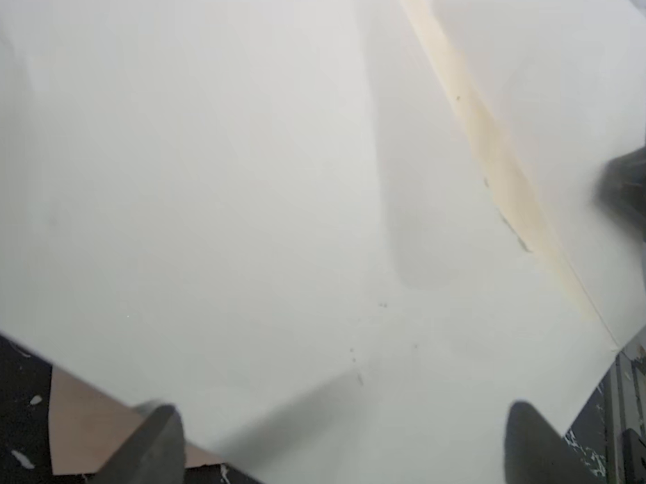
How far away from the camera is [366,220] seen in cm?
12.2

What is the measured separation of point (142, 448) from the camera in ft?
0.29

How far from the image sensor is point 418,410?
0.15 m

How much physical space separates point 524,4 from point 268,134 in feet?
0.30

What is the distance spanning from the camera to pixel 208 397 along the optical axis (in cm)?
11.5

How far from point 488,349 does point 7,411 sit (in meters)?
0.19

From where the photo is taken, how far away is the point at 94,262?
0.314 feet

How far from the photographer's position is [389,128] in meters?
0.12

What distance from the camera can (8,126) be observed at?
0.273 ft

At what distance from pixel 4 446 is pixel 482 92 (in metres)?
0.22

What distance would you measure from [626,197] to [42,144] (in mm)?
167

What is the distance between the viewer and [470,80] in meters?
0.13

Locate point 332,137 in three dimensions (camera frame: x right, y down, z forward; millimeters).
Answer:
(2, -24, 111)

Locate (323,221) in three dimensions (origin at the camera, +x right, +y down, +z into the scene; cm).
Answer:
(0.0, -0.6, 11.6)

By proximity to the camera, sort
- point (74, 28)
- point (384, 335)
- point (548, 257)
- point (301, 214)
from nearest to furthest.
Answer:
point (74, 28) → point (301, 214) → point (384, 335) → point (548, 257)

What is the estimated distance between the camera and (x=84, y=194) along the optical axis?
9.2 centimetres

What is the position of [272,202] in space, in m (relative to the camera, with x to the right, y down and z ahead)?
(-0.012, -0.009, 0.109)

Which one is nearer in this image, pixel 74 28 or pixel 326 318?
pixel 74 28

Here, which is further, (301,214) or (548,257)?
(548,257)

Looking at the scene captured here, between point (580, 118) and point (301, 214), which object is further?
point (580, 118)

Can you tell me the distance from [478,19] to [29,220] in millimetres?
119

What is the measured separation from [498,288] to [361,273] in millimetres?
52

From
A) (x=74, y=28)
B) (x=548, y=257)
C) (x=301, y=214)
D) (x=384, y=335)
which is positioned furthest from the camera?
(x=548, y=257)
